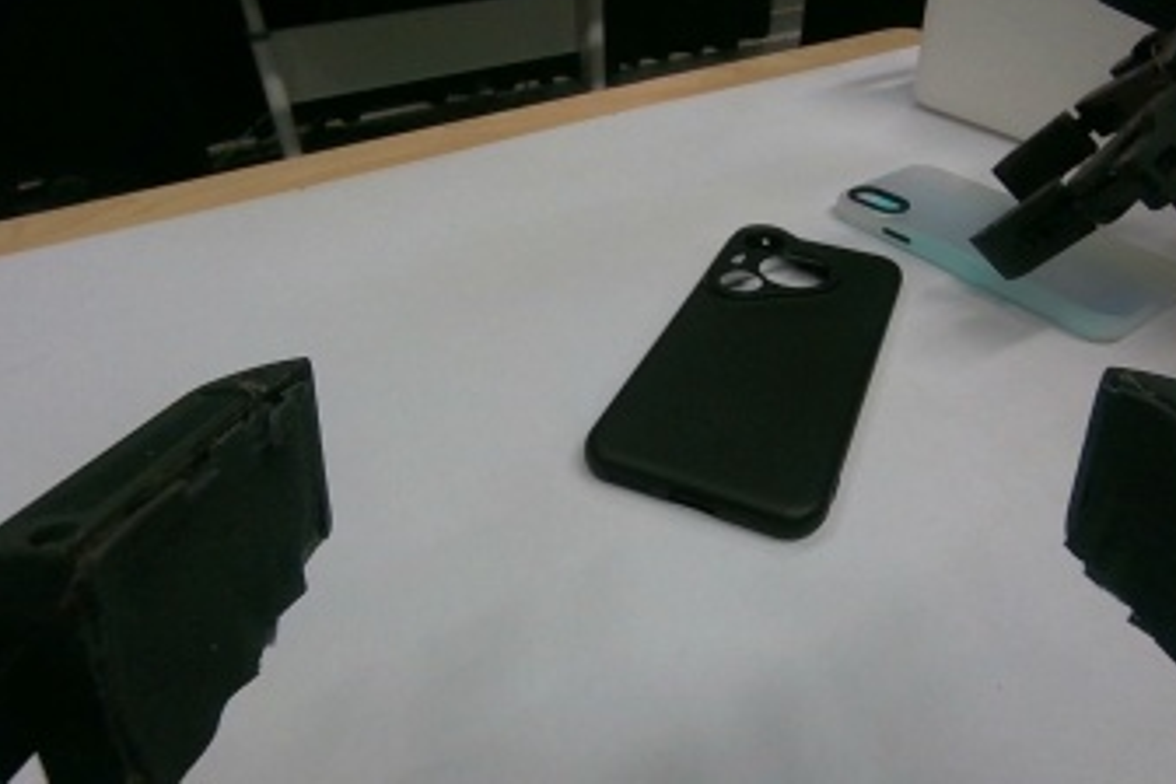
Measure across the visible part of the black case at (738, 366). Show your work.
Actual size ≈ 7.5 cm
Opposite edges: (657, 339), (859, 407)
Apparent size = sqrt((859 - 657)^2 + (407 - 339)^2) = 213 px
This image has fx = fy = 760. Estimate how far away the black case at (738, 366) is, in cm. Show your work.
Distance = focal length * actual size / apparent size = 760 * 7.5 / 213 = 26.8 cm
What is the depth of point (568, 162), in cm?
43.0
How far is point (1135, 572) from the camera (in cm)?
8.1
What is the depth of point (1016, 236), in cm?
28.6
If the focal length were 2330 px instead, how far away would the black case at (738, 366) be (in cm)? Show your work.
Distance = focal length * actual size / apparent size = 2330 * 7.5 / 213 = 82.0 cm
